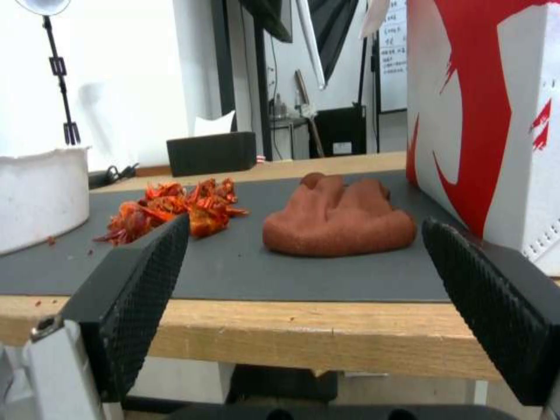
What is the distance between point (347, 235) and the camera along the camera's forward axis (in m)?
0.262

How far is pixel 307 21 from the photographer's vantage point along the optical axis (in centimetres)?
122.8

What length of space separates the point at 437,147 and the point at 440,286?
0.145m

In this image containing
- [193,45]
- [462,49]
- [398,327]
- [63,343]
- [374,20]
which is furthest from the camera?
[193,45]

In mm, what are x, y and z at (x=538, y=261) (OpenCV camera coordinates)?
(180, 26, 198)

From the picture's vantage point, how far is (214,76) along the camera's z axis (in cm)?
104.4

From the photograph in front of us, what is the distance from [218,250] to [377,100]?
8.076ft

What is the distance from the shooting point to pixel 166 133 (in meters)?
0.912

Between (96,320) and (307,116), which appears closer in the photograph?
(96,320)

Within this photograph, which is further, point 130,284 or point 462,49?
point 462,49

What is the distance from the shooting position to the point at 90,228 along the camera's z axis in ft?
1.415

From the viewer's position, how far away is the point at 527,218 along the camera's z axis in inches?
7.60

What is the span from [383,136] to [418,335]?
2.611m

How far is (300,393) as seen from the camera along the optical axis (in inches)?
42.35

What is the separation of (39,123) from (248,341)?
1.199 meters

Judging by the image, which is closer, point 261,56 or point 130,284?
point 130,284

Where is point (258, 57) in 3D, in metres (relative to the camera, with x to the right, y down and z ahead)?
(-0.102, -0.534, 1.314)

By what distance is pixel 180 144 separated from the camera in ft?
2.583

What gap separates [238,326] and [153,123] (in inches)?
33.93

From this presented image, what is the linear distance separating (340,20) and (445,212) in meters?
1.138

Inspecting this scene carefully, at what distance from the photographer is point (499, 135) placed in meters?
0.209

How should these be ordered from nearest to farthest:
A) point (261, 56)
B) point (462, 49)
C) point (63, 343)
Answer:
point (63, 343), point (462, 49), point (261, 56)

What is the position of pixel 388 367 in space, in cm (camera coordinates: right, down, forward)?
(6.7, 7.2, 17.3)
